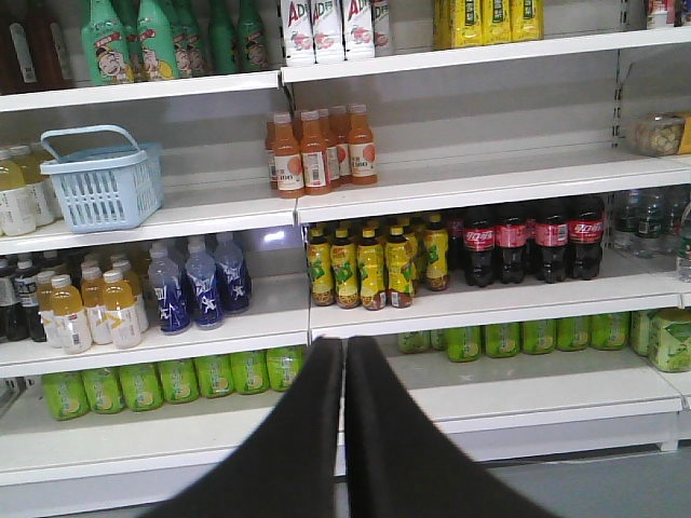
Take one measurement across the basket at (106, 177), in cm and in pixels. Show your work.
Real span ≈ 24.8 cm
Endpoints: (51, 182), (161, 173)
Span in the image = √((161 - 51)² + (182 - 173)²) = 110 px
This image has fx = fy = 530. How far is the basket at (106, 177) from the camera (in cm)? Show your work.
Depth = focal length · real span / span in the image = 530 · 24.8 / 110 = 119.5 cm
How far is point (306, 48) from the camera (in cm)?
115.3
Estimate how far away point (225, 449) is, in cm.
128.0
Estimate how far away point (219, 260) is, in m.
1.346
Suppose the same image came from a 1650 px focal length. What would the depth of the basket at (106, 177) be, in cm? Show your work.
Depth = focal length · real span / span in the image = 1650 · 24.8 / 110 = 372.0 cm
